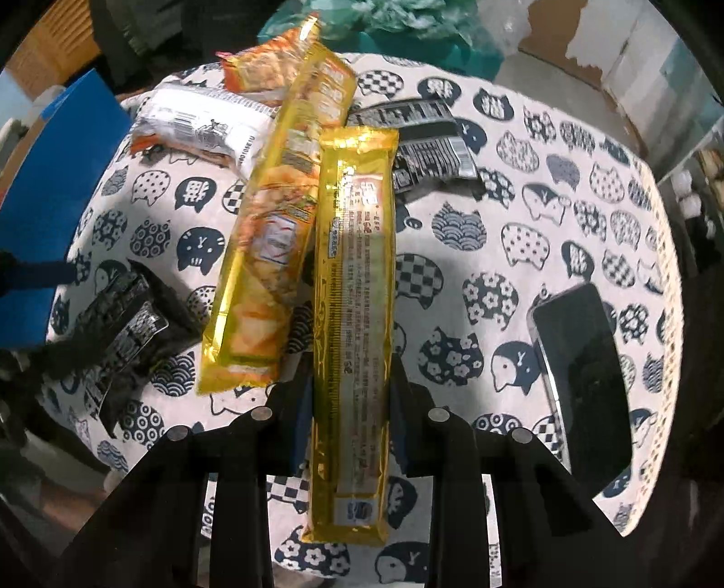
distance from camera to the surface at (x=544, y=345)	14.9 centimetres
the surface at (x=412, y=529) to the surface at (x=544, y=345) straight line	13.7 centimetres
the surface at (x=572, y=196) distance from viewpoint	18.2 centimetres
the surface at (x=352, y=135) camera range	11.6 centimetres
